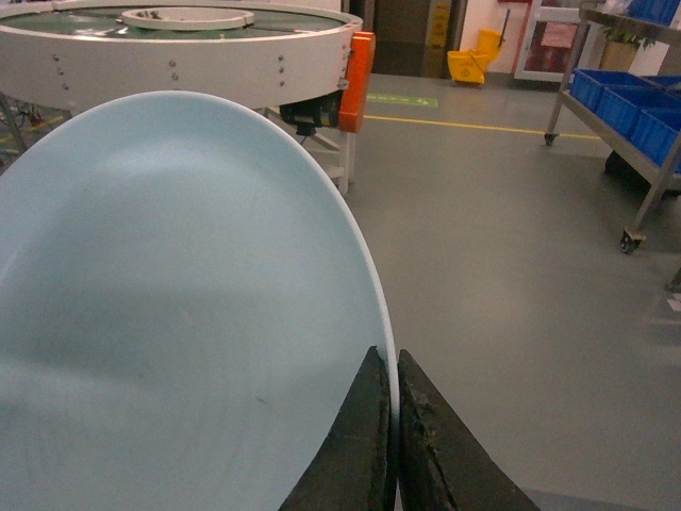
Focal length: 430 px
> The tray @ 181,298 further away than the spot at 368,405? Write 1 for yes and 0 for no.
1
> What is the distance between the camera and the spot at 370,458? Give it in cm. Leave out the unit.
6.7
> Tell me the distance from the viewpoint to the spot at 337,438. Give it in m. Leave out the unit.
0.070
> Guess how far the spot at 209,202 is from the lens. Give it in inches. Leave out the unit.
5.3
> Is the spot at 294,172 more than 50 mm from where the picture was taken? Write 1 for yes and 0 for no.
1
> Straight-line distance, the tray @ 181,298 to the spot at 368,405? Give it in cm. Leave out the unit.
8.0
